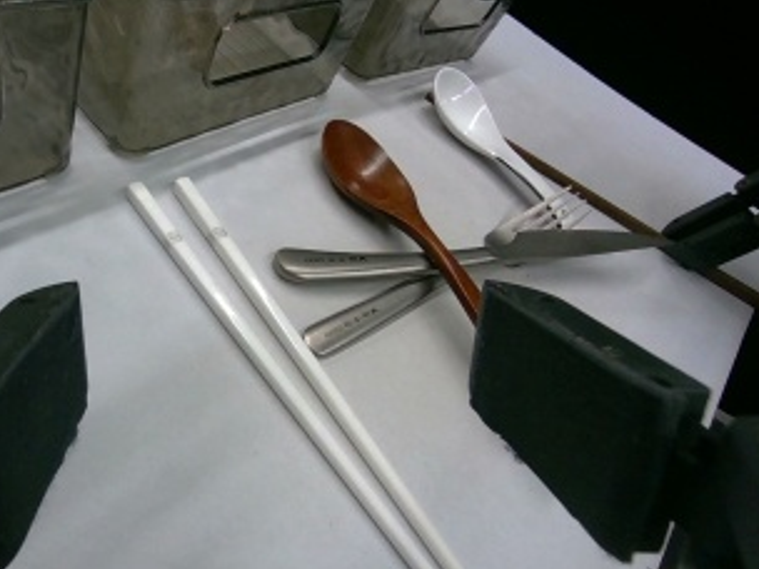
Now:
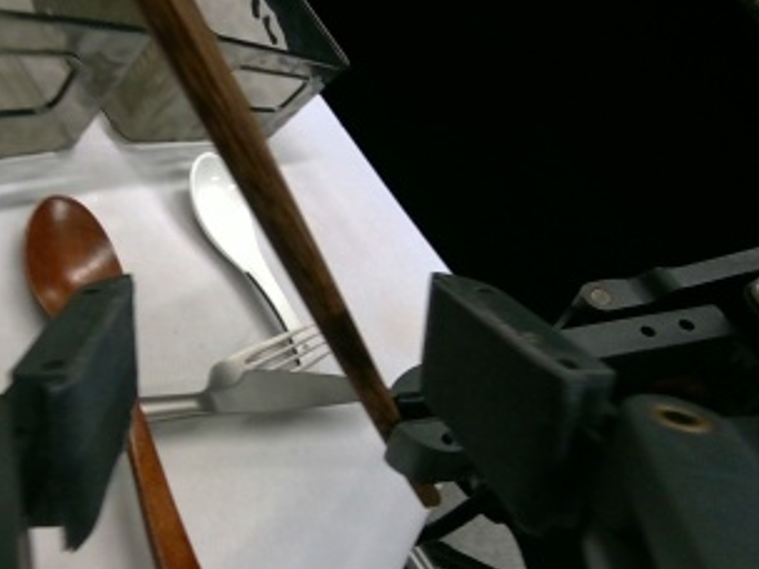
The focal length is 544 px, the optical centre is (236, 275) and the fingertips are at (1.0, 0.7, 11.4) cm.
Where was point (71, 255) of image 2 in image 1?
[355, 163]
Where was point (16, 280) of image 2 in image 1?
[325, 183]
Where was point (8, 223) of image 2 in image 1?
[304, 148]
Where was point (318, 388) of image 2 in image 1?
[588, 239]
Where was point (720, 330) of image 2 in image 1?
out of view
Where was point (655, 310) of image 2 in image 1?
out of view
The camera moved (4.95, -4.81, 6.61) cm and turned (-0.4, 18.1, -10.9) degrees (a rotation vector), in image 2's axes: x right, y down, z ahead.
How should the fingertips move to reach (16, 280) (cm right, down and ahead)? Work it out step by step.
In image 1: (325, 183)
Lens distortion: small
With the camera's turn undone = (325, 183) rotated by (0.4, -18.1, 10.9) degrees = (169, 182)
Shift in x = 169 - 16 = 153 px
Pixels from centre = 169 - 236 = -67 px
Depth = (focal length * move right - pixels from centre * move ahead) / shift = (544 * 4.95 - (-67) * 6.61) / 153 = (2692.8 - (-442.87)) / 153 = 3135.67 / 153 = 20.5 cm
Right of the camera = (x - centre x) * depth / focal length = (16 - 236) * 20.5 / 544 = -8.3 cm
Down from the camera = (y - centre y) * depth / focal length = (280 - 275) * 20.5 / 544 = 0.2 cm
Offset = (right, down, depth) - fingertips = (-8.3, 0.2, 20.5) - (1.0, 0.7, 11.4) = (-9.3, -0.5, 9.1) cm
Between the fingers? no
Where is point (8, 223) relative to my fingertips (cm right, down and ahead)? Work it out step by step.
In image 1: (304, 148)
Lens distortion: small
With the camera's turn undone = (304, 148) rotated by (0.4, -18.1, 10.9) degrees = (155, 142)
Shift in x = 155 - 8 = 147 px
Pixels from centre = 155 - 236 = -81 px
Depth = (focal length * move right - pixels from centre * move ahead) / shift = (544 * 4.95 - (-81) * 6.61) / 147 = (2692.8 - (-535.41)) / 147 = 3228.21 / 147 = 22.0 cm
Right of the camera = (x - centre x) * depth / focal length = (8 - 236) * 22.0 / 544 = -9.2 cm
Down from the camera = (y - centre y) * depth / focal length = (223 - 275) * 22.0 / 544 = -2.1 cm
Offset = (right, down, depth) - fingertips = (-9.2, -2.1, 22.0) - (1.0, 0.7, 11.4) = (-10.2, -2.8, 10.6) cm
Between the fingers? no
